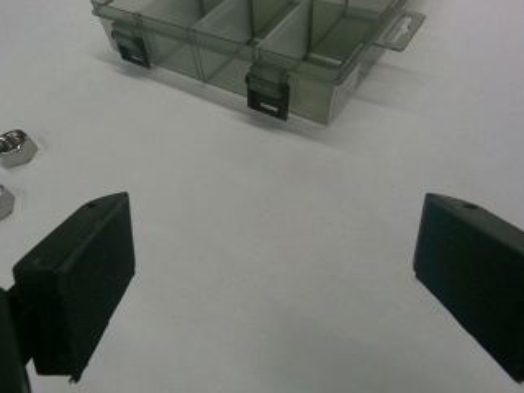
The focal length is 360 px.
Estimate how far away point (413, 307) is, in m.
0.151
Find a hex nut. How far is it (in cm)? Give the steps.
Location: (15, 148)
Endpoints: (5, 133), (25, 163)
Size in the image = √((25 − 5)² + (163 − 133)²) = 36 px
Real size ≈ 2.3 cm
Depth = focal length × real size ÷ size in the image = 360 × 2.3 ÷ 36 = 23.0 cm
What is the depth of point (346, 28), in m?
0.244
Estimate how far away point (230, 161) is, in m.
0.207
